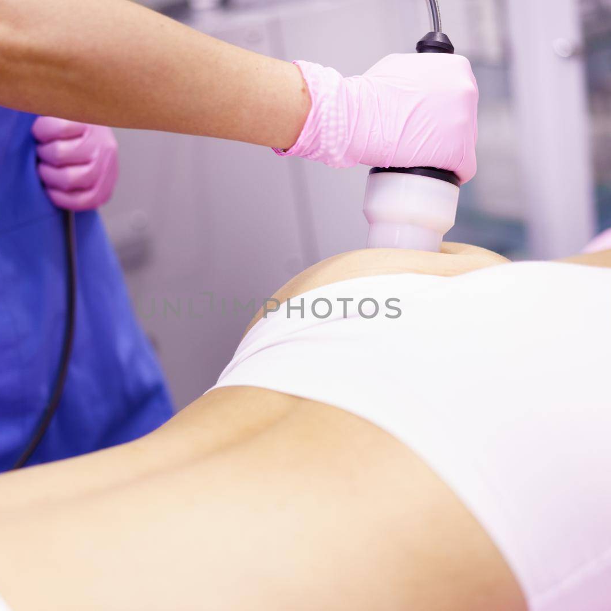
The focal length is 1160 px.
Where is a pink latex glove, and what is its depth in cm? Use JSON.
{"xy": [394, 115], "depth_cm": 87.6}
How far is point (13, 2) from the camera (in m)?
0.755
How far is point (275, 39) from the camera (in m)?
1.374
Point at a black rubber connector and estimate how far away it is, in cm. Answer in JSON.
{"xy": [421, 172], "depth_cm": 86.6}
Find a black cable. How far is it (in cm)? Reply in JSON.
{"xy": [64, 351], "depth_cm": 110.3}
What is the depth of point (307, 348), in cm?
78.9
